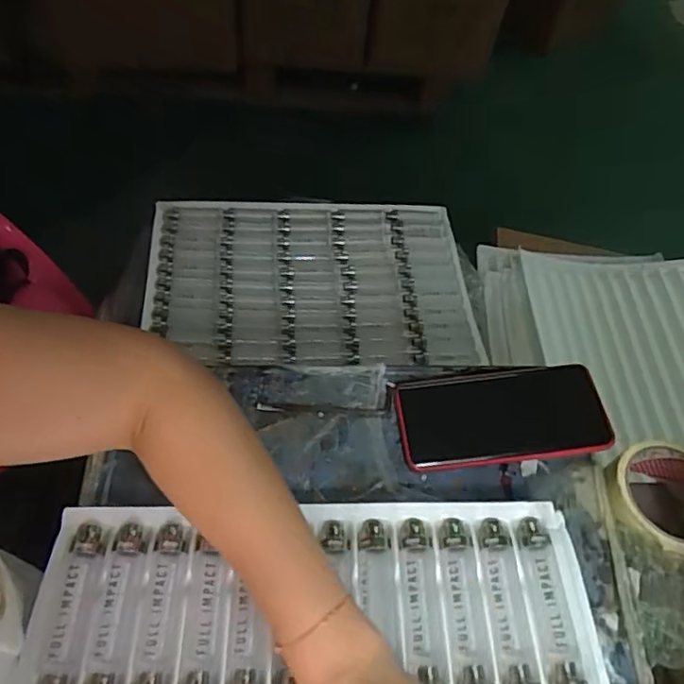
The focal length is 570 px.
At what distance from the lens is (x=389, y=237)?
91.9cm

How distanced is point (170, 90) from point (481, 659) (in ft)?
6.01

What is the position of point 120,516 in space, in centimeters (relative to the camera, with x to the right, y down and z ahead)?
(-15.0, 11.8, 38.9)

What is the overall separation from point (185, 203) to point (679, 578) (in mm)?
789

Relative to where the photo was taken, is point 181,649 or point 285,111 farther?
point 285,111

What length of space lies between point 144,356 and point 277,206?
2.135 feet

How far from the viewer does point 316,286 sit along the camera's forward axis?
859mm

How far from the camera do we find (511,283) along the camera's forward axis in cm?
95.6

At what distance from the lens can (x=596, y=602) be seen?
40.0 centimetres

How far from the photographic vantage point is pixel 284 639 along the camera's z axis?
299 millimetres

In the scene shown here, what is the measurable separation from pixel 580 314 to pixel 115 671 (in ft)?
2.74

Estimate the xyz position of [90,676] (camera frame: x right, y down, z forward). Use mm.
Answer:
(-147, 195, 334)

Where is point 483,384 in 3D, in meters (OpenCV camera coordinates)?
(0.119, 0.036, 0.483)

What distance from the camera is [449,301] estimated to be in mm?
849

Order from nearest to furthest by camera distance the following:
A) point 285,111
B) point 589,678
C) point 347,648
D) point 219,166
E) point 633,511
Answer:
1. point 347,648
2. point 589,678
3. point 633,511
4. point 285,111
5. point 219,166

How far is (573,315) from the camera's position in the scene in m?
0.94

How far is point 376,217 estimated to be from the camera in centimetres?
94.2

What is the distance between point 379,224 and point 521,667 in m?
0.71

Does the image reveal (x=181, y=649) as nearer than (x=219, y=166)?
Yes

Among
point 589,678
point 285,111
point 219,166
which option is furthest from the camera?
point 219,166

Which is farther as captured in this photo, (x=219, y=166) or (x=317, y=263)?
(x=219, y=166)

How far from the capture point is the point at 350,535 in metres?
0.38

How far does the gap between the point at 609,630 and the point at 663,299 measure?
2.283 feet
